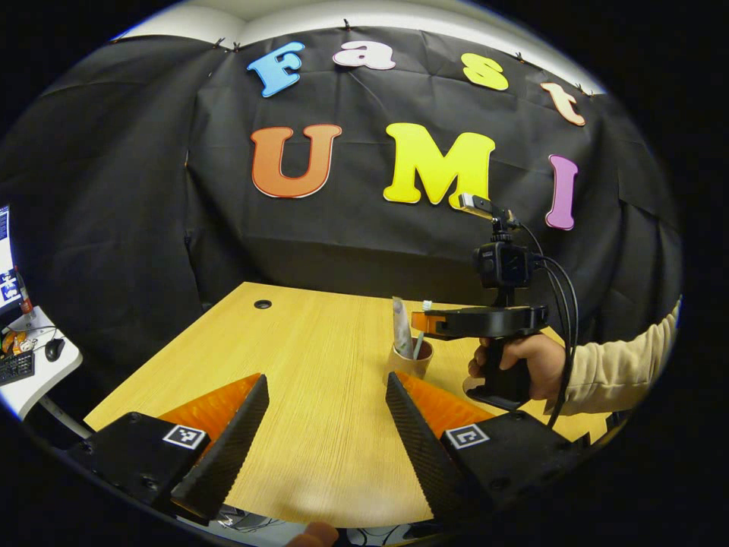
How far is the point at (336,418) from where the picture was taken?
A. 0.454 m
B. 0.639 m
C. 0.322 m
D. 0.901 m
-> C
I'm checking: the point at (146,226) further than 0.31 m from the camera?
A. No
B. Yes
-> B
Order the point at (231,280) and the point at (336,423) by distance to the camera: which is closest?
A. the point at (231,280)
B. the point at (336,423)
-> B
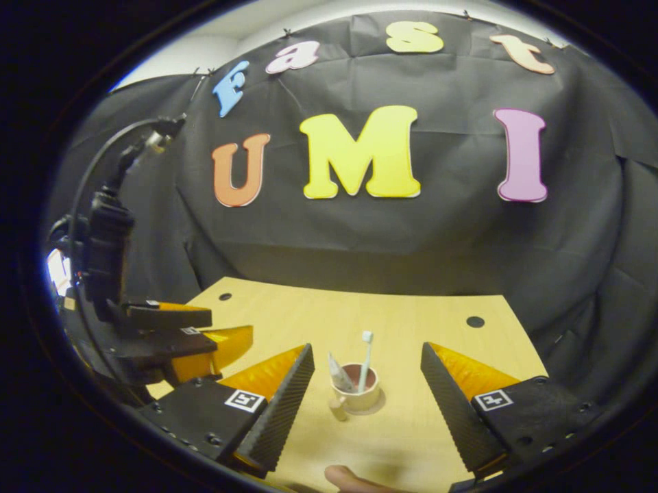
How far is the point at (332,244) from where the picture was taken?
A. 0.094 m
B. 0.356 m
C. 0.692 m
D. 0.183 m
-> C
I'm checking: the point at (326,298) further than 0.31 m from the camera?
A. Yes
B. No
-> A
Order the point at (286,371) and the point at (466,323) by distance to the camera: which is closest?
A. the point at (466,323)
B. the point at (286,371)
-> B
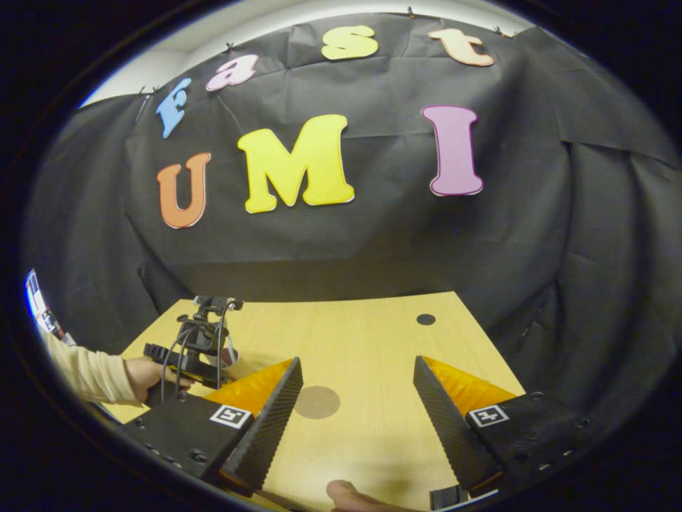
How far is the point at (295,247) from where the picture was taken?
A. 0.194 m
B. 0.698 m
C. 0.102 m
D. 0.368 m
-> B
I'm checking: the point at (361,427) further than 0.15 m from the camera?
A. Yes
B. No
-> A
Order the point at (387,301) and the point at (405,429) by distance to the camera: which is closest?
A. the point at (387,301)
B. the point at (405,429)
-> B
